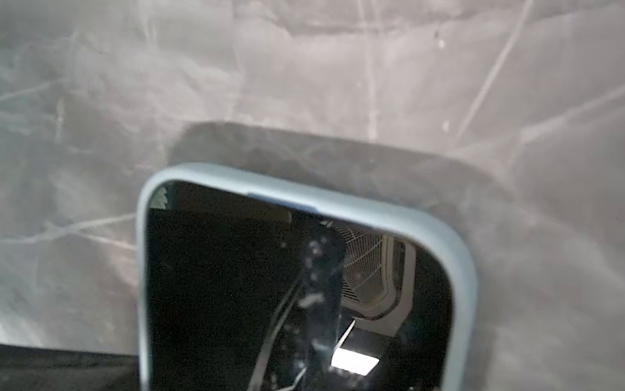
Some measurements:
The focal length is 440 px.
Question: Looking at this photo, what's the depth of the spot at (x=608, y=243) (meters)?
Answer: 0.069 m

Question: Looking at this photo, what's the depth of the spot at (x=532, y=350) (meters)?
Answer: 0.076 m

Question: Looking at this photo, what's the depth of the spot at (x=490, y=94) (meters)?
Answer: 0.075 m

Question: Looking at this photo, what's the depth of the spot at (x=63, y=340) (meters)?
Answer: 0.144 m

